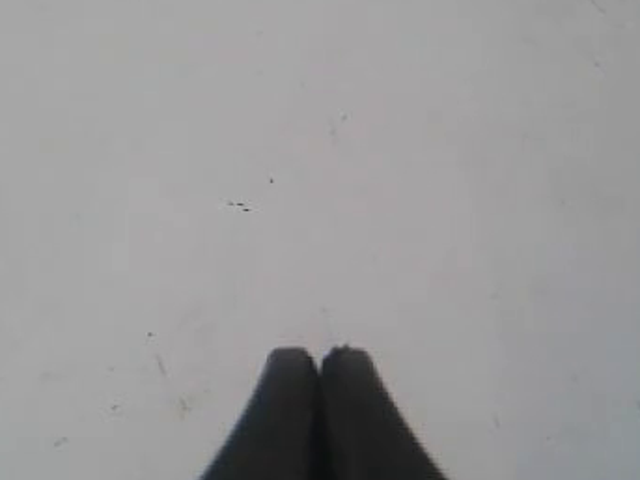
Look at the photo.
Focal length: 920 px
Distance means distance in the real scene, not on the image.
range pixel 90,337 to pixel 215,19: 17.3 cm
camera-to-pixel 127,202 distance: 33.1 cm
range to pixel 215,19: 40.4 cm
